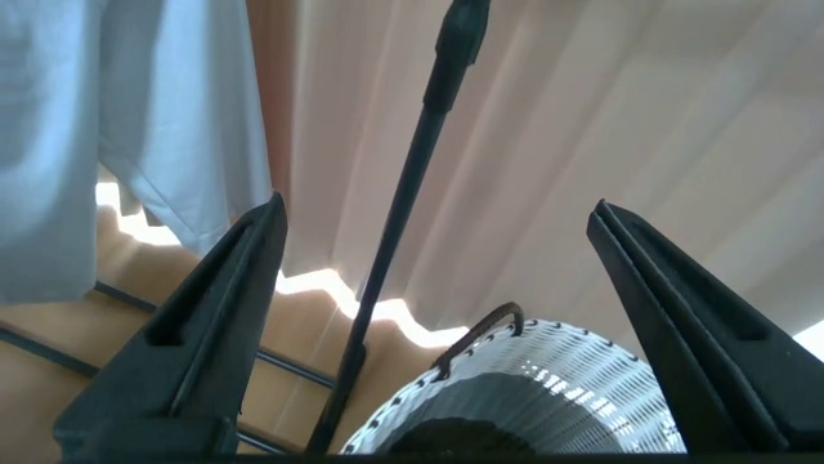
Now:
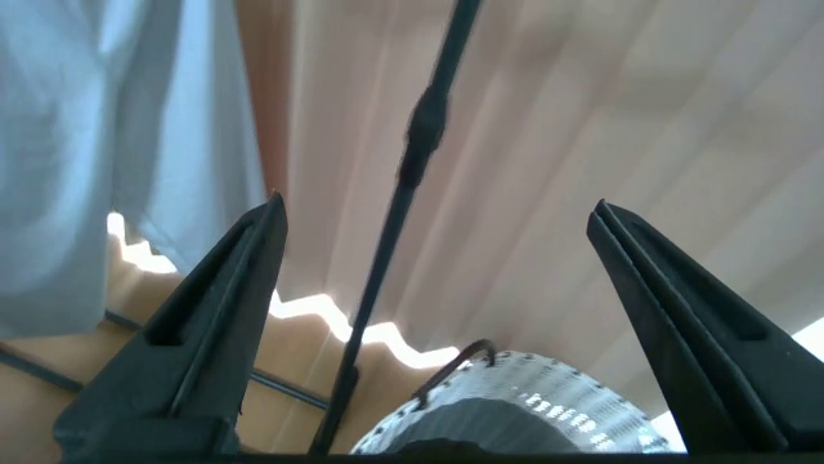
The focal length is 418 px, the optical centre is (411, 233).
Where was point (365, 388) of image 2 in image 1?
[372, 367]
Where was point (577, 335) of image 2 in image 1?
[598, 313]
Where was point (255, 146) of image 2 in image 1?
[258, 96]
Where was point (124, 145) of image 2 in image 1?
[111, 83]
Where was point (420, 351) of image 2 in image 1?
[430, 329]
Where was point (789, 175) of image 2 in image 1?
out of view
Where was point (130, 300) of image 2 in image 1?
[125, 272]
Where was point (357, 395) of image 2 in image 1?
[365, 373]
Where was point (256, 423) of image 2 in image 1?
[259, 402]
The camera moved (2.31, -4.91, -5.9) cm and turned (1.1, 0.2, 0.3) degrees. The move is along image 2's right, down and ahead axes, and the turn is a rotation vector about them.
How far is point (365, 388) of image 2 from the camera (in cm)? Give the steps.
Same point in image 1: (372, 367)
Lens distortion: small
Corrected for the turn = (372, 367) rotated by (-1.1, -0.2, -0.3) degrees = (371, 376)
Parallax in y = 376 − 388 = -12 px
Pixels from centre = 376 − 233 = 143 px
Depth = (focal length × move down − pixels from centre × move ahead) ÷ parallax = (418 × (-4.91) − 143 × (-5.9)) ÷ (-12) = (-2052.38 − (-843.7)) ÷ (-12) = -1208.68 ÷ (-12) = 100.7 cm
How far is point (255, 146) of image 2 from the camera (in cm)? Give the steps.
Same point in image 1: (258, 96)
Lens distortion: small
Corrected for the turn = (258, 96) rotated by (-1.1, -0.2, -0.3) degrees = (257, 105)
Parallax in y = 105 − 146 = -41 px
Pixels from centre = 105 − 233 = -128 px
Depth = (focal length × move down − pixels from centre × move ahead) ÷ parallax = (418 × (-4.91) − (-128) × (-5.9)) ÷ (-41) = (-2052.38 − 755.2) ÷ (-41) = -2807.58 ÷ (-41) = 68.5 cm
